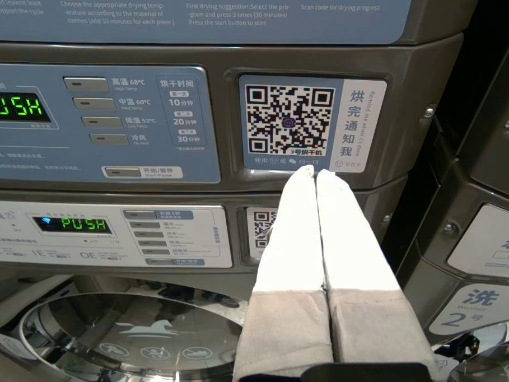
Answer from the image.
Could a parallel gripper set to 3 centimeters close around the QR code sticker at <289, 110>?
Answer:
no
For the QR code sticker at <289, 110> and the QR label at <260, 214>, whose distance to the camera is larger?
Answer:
The QR label is more distant.
